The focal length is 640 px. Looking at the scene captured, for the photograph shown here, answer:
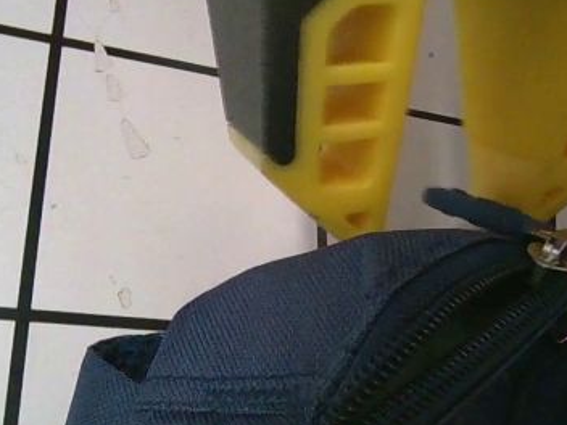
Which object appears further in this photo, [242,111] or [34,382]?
[34,382]

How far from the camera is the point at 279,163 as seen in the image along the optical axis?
0.114 m

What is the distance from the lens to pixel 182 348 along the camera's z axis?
0.396 ft

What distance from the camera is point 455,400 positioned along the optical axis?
0.297 feet

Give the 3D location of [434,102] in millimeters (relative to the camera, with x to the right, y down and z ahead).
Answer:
(65, -47, 283)

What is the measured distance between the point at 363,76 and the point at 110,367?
7.7 cm

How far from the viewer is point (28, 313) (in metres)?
0.190

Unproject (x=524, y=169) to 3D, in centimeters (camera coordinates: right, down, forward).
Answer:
(5.2, -0.9, 13.9)

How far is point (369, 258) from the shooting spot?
0.343ft

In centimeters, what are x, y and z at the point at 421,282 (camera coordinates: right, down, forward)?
(2.1, 1.1, 9.8)

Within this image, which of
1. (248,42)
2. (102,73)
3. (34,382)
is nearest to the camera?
(248,42)

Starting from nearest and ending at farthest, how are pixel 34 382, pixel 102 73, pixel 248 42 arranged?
pixel 248 42 < pixel 34 382 < pixel 102 73

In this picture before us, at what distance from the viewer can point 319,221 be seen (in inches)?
5.00

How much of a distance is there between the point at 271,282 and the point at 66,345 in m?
0.100

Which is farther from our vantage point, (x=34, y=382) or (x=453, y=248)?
(x=34, y=382)

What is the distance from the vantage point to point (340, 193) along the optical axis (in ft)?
0.401

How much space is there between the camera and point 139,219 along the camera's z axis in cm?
21.5

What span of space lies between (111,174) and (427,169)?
0.128m

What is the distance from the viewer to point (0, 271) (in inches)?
7.56

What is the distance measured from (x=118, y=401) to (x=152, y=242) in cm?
9.5

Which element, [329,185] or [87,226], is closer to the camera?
[329,185]

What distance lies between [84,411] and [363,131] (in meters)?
0.080
